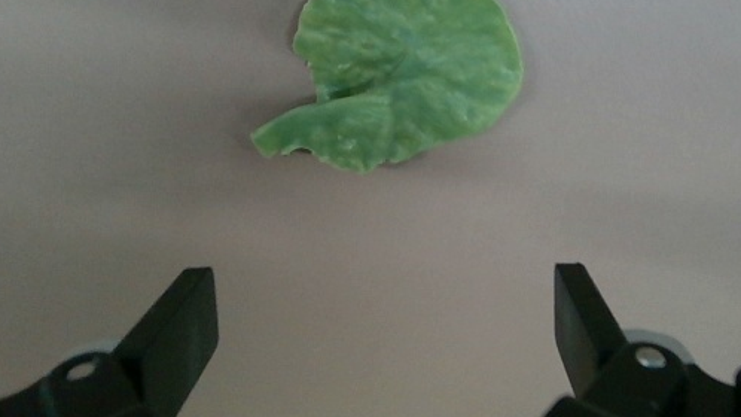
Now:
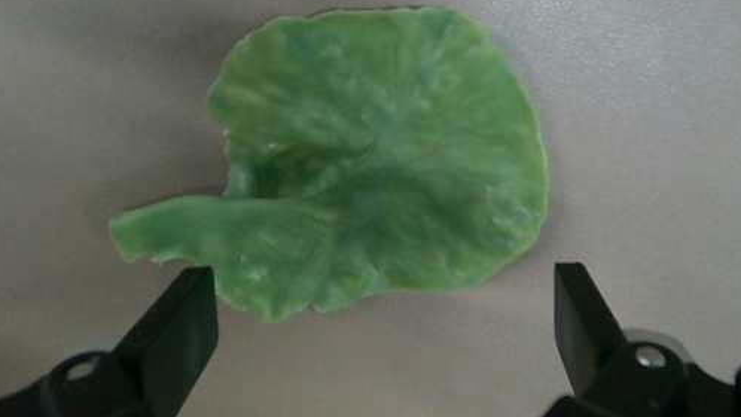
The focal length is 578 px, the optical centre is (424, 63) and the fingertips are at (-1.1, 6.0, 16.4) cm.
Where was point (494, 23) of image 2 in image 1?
out of view
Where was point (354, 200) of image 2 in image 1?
[400, 89]
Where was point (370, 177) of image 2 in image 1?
[406, 73]
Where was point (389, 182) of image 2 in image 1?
[419, 74]
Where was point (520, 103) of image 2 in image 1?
[490, 4]
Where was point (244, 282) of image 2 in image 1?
[343, 152]
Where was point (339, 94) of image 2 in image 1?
[375, 24]
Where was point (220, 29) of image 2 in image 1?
out of view
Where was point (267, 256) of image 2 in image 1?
[354, 133]
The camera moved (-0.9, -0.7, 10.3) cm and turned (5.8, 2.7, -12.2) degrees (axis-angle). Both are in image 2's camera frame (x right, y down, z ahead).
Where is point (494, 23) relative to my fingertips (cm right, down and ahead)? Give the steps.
In image 1: out of view, so can't triangulate
Estimated depth ~ 19.3 cm
Right of the camera = (x - centre x) * depth / focal length = (494 - 424) * 19.3 / 578 = 2.3 cm
Down from the camera = (y - centre y) * depth / focal length = (23 - 63) * 19.3 / 578 = -1.3 cm
From the fingertips = (right, down, depth) - fingertips = (2.3, -1.3, 19.3) - (-1.1, 6.0, 16.4) = (3.4, -7.3, 2.9) cm
Between the fingers? no
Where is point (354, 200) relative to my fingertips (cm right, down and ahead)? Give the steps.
In image 1: (400, 89)
Lens distortion: small
Without the rotation = (400, 89) rotated by (-5.8, -2.7, 12.2) degrees = (361, 139)
Disparity in y = 139 - 200 = -61 px
Pixels from centre = 139 - 63 = 76 px
Depth = (focal length * move down - pixels from centre * move ahead) / disparity = (578 * (-0.7) - 76 * 10.3) / (-61) = (-404.6 - 782.8) / (-61) = -1187.4 / (-61) = 19.5 cm
Right of the camera = (x - centre x) * depth / focal length = (354 - 424) * 19.5 / 578 = -2.4 cm
Down from the camera = (y - centre y) * depth / focal length = (200 - 63) * 19.5 / 578 = 4.6 cm
From the fingertips = (right, down, depth) - fingertips = (-2.4, 4.6, 19.5) - (-1.1, 6.0, 16.4) = (-1.3, -1.4, 3.1) cm
Between the fingers? no
